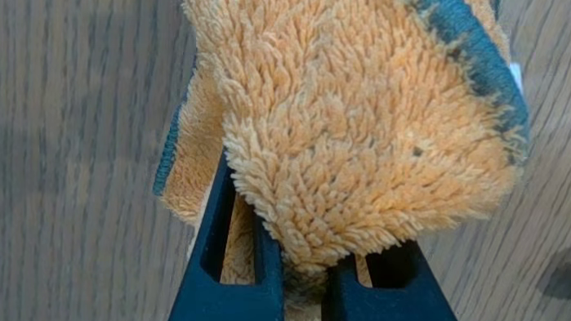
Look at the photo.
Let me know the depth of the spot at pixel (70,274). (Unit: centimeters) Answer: 28.0 centimeters
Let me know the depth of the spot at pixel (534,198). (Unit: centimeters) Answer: 27.3 centimeters
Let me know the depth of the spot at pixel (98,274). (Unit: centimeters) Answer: 28.2 centimeters
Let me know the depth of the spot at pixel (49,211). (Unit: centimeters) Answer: 26.1 centimeters
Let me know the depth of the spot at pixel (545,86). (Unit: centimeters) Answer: 24.4 centimeters
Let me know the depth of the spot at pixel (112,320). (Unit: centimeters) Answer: 29.8 centimeters
